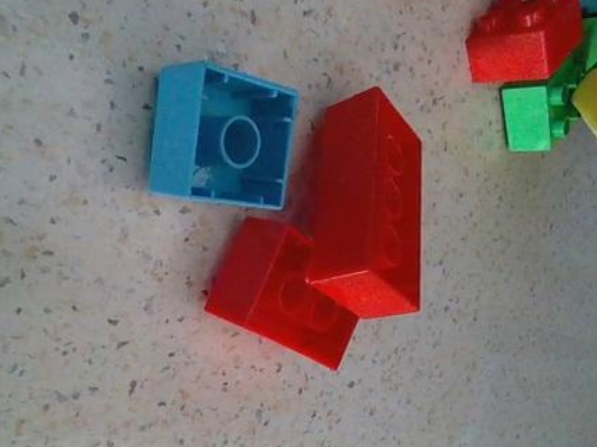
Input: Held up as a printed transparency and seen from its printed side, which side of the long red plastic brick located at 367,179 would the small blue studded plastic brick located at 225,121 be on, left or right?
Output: left
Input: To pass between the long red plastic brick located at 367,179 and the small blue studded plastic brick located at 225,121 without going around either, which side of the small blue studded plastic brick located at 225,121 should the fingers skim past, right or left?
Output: right
